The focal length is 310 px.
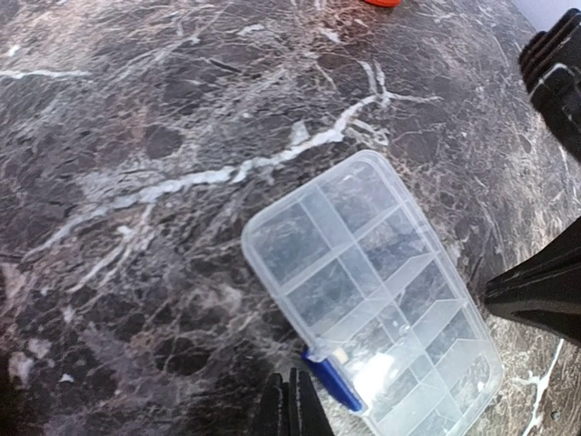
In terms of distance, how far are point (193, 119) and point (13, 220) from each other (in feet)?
0.295

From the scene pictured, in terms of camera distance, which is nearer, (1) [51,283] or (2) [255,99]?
(1) [51,283]

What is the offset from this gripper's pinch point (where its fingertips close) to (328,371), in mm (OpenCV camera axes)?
(13, -3, 4)

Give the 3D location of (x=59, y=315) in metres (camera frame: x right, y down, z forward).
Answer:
(-0.084, 0.036, 0.093)

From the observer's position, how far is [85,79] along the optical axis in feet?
0.382

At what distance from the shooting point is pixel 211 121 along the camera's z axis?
126 millimetres

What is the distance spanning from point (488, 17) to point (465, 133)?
0.686ft

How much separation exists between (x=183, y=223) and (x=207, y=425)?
3.05 inches

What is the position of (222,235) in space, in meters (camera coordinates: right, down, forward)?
(-0.023, 0.006, 0.116)

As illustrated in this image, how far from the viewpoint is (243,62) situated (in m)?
0.138

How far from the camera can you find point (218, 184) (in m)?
0.120

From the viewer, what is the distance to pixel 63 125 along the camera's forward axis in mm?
109

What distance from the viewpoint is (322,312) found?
117mm

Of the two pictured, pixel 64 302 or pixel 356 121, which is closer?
pixel 64 302

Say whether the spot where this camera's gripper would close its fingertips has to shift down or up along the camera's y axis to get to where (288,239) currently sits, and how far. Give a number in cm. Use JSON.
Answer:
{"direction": "up", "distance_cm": 4.6}

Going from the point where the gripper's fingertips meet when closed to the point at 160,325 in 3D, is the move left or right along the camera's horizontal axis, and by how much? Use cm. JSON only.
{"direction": "left", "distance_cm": 4.7}

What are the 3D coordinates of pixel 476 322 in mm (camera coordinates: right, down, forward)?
(100, 53, 134)

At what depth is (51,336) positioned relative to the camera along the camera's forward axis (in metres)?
0.090

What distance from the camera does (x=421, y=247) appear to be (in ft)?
0.445

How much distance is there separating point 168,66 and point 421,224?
5.58 inches

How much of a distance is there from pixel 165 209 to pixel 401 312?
106mm

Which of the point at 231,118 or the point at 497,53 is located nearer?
the point at 231,118

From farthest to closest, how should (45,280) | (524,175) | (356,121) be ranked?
1. (524,175)
2. (356,121)
3. (45,280)

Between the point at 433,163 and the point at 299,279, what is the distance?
0.097 metres

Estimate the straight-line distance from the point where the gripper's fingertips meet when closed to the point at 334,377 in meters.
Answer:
0.015

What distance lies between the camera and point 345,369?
0.372 feet

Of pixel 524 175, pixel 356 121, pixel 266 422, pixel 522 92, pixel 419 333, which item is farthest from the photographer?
pixel 522 92
